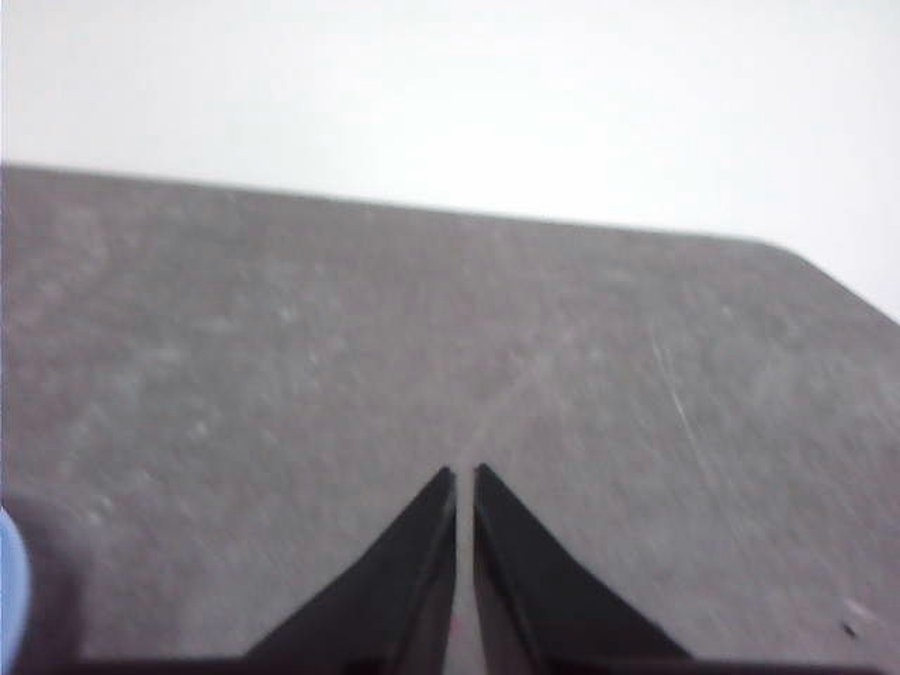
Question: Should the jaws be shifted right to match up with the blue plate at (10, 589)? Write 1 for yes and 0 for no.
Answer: 0

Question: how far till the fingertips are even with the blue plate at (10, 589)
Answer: 6.6 cm.

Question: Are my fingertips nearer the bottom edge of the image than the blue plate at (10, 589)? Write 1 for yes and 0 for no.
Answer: 0.

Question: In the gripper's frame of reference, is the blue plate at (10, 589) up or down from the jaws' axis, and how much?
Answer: Down by 8.7 cm.

